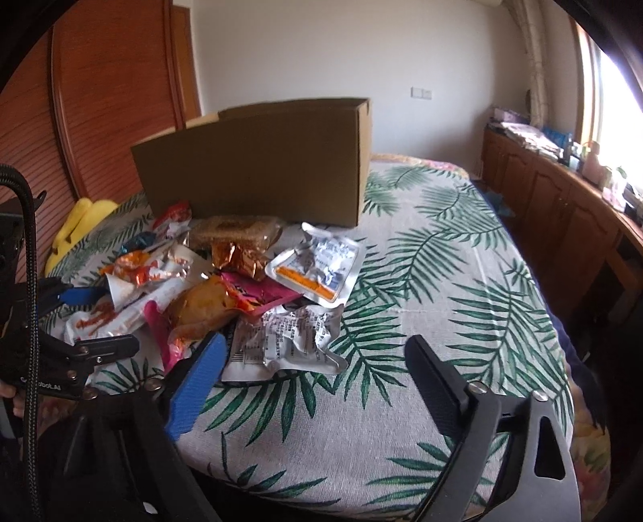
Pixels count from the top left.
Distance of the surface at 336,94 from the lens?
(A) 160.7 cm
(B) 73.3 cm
(A) 160.7 cm

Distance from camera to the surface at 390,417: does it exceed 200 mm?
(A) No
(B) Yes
(A) No

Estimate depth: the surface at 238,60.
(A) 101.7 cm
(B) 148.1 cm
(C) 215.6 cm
(B) 148.1 cm

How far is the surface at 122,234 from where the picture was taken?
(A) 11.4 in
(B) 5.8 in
(A) 11.4 in

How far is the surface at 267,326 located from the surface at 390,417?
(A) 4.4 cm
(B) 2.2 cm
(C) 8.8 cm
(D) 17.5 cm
(C) 8.8 cm

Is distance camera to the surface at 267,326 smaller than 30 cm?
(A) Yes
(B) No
(A) Yes

